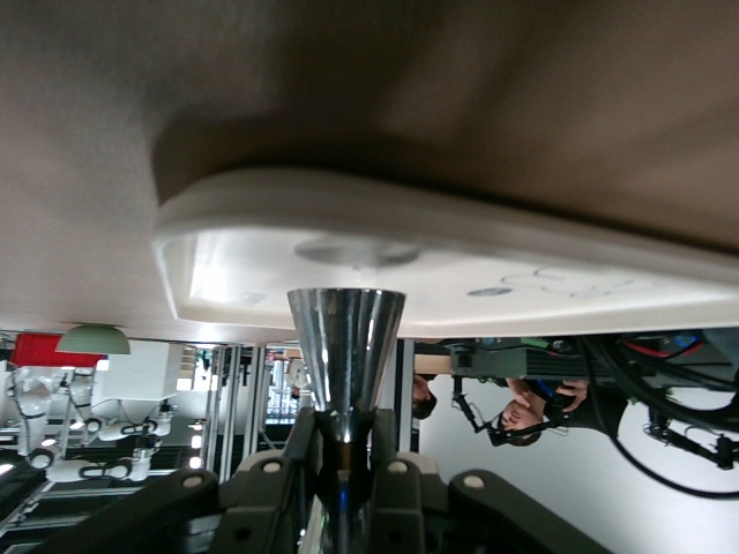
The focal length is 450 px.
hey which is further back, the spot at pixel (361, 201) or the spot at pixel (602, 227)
spot at pixel (602, 227)
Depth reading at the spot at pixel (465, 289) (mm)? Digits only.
205
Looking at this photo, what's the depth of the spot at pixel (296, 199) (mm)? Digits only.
77
